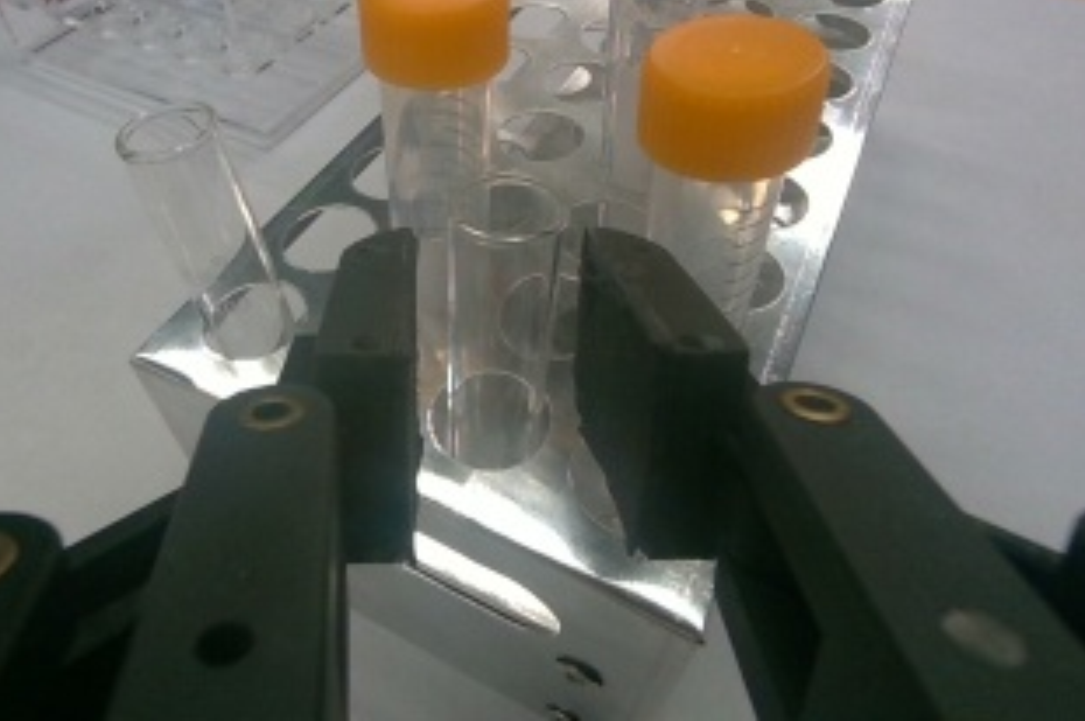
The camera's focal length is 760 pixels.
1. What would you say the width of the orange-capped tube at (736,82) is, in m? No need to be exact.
0.02m
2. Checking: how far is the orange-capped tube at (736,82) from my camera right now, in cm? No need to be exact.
8cm
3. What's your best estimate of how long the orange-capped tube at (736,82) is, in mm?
30mm
